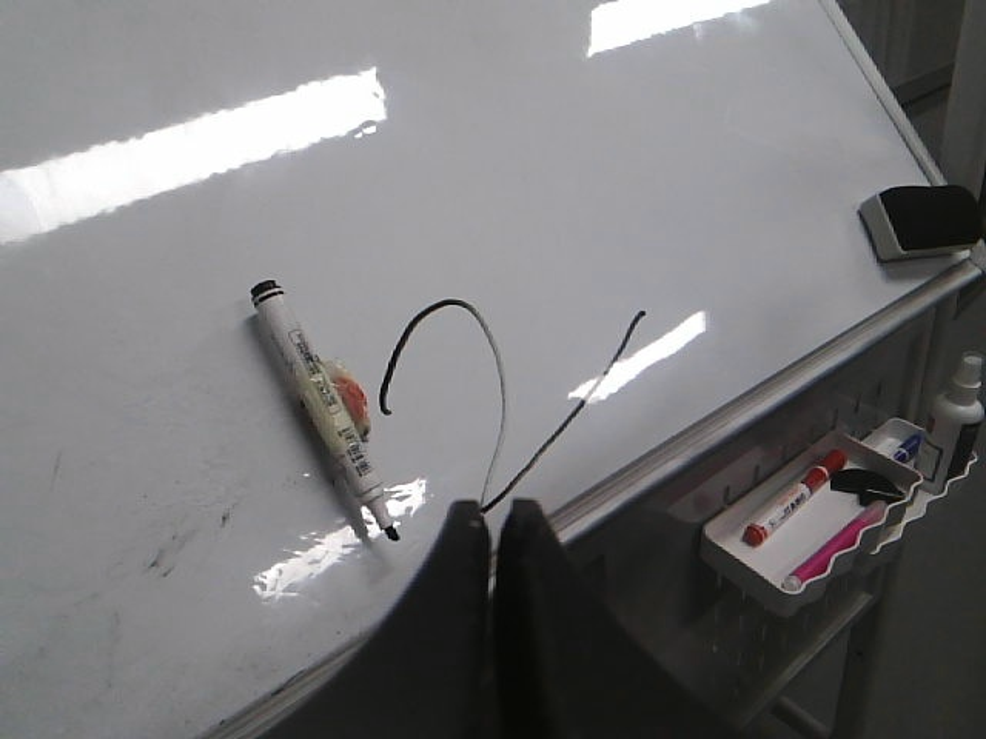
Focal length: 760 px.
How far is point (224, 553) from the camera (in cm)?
34.0
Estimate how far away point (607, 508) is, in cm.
43.1
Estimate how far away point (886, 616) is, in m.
0.93
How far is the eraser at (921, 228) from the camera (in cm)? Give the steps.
True span ≈ 6.0 cm
Opposite edges: (915, 185), (925, 257)
Span in the image = √((925 − 915)² + (257 − 185)²) = 73 px
Distance = focal length × true span ÷ span in the image = 760 × 6.0 ÷ 73 = 62.5 cm
